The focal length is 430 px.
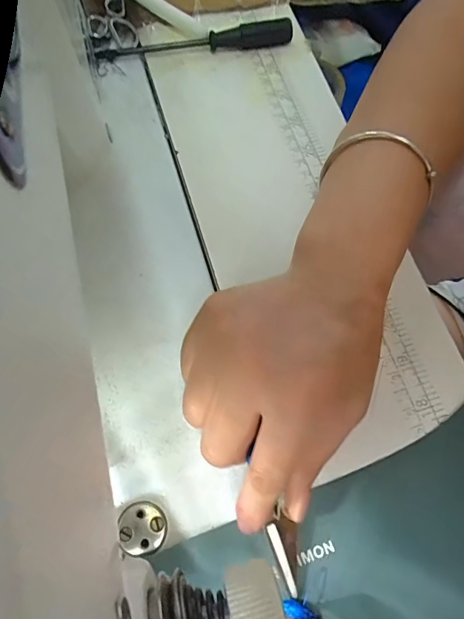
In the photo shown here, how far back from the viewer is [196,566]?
20.6cm

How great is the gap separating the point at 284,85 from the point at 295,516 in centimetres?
28.0

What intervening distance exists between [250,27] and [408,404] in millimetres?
278

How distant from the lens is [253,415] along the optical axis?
0.184 metres

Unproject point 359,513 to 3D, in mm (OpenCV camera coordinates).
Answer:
(65, 103, 220)

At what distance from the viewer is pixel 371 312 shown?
0.644 ft

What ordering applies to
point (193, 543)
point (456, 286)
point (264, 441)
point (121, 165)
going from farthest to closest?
point (456, 286) → point (121, 165) → point (193, 543) → point (264, 441)

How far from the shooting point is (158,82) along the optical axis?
1.035 ft

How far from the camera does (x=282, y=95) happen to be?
1.012ft

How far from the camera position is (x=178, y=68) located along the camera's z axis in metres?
0.318

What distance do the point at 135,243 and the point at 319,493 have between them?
17.8cm

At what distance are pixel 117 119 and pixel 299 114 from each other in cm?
12.6

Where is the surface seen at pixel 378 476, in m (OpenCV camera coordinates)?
(0.076, 0.087, 0.225)

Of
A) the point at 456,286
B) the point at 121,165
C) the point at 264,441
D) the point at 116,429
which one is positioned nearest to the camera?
the point at 264,441

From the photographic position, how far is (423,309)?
0.257 m

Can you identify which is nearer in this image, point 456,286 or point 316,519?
point 316,519

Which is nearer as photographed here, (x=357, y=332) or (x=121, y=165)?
(x=357, y=332)

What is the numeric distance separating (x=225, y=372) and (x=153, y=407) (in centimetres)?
7.1

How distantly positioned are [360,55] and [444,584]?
2.057 feet

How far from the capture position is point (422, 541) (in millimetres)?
217

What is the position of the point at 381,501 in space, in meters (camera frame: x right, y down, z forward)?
(0.077, 0.098, 0.222)

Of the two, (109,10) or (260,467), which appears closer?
(260,467)

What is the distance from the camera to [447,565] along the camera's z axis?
0.213 metres
